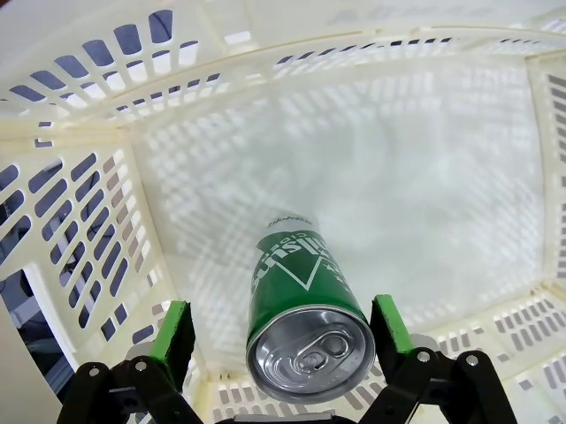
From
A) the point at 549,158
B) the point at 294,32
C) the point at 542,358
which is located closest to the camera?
the point at 294,32

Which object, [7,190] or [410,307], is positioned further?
[410,307]

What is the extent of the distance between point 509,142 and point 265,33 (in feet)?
0.77

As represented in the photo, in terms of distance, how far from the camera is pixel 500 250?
0.25 meters

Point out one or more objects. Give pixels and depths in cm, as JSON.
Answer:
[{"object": "cream Shopping basket", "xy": [79, 204], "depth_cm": 15.3}, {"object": "green drink can", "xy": [302, 291], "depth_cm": 12.4}]

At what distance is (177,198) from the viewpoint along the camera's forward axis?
0.775 ft

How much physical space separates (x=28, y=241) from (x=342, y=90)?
0.21 m

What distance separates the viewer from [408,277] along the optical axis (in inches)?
9.89

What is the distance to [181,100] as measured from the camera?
202 mm

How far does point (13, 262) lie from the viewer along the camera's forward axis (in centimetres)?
9.7

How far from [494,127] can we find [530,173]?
6.0 centimetres

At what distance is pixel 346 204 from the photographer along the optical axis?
238mm

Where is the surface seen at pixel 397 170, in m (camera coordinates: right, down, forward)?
(0.088, -0.036, 0.231)

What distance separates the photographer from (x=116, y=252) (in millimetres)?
183

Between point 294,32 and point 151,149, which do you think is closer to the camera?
point 294,32

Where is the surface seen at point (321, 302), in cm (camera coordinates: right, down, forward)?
(1.5, 3.2, 11.6)

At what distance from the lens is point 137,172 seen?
228 millimetres

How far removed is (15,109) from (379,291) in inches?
10.60
